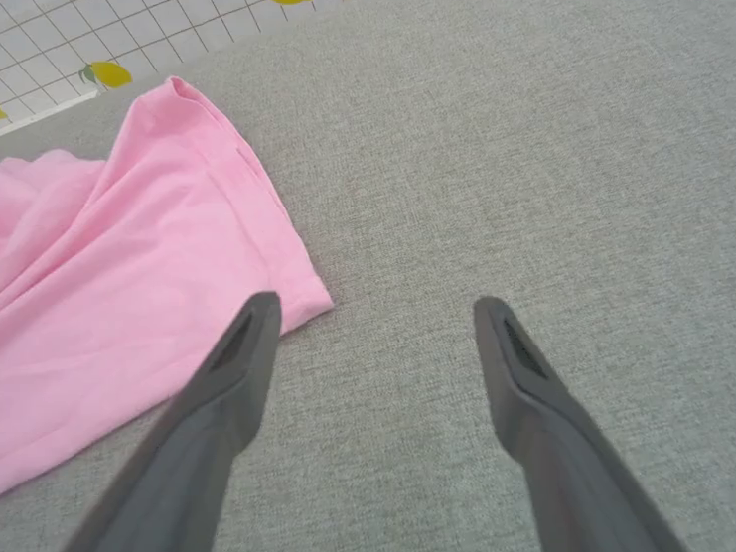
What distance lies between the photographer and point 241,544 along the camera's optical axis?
0.496 feet

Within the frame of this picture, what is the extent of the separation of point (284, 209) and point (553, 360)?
4.94 inches

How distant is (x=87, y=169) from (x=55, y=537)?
0.17 metres

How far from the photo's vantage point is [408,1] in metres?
0.31

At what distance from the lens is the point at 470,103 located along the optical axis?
23.2 cm

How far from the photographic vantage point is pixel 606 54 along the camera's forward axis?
23.1 centimetres

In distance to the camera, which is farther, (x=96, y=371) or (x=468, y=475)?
(x=96, y=371)

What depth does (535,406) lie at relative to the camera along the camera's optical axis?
0.259ft

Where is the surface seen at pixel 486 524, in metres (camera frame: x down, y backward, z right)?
(0.069, -0.139, 0.033)

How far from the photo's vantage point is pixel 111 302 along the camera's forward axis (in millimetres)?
208

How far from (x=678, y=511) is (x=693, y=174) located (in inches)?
4.79

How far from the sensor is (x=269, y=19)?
2.570 feet

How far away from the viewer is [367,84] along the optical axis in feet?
0.85

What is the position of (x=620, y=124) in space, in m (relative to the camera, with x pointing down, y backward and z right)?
(-0.064, -0.204, 0.106)

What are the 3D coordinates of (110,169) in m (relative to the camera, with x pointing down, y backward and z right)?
(-0.051, -0.231, -0.123)

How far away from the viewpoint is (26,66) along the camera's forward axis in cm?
78.6

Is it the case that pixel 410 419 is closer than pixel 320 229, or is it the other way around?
pixel 410 419

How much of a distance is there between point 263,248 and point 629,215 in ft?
0.47

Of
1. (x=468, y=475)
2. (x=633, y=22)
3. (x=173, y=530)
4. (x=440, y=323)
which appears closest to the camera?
(x=173, y=530)

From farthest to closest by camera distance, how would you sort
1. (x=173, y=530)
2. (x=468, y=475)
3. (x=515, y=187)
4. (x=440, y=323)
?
(x=515, y=187) > (x=440, y=323) > (x=468, y=475) > (x=173, y=530)

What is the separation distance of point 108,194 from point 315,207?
3.88 inches

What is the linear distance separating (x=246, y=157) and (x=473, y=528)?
0.603 feet

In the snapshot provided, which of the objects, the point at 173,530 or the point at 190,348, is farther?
the point at 190,348
